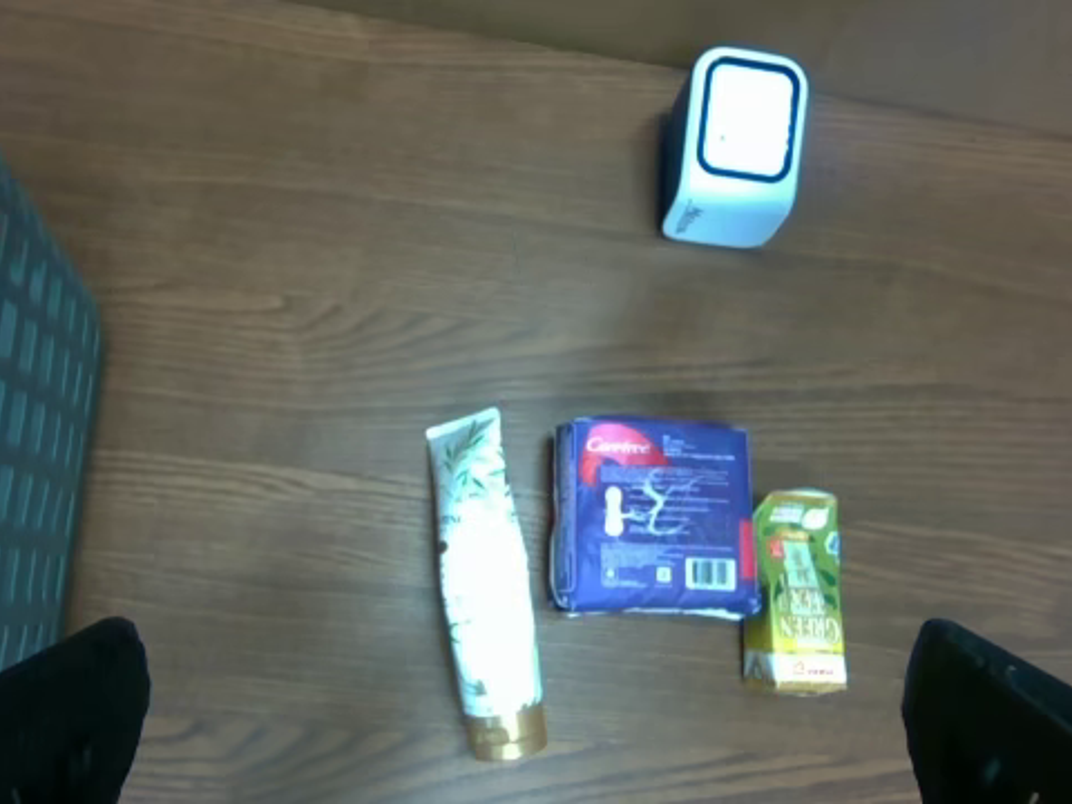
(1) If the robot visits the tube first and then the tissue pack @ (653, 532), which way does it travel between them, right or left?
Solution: right
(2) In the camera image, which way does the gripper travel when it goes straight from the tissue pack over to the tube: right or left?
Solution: left
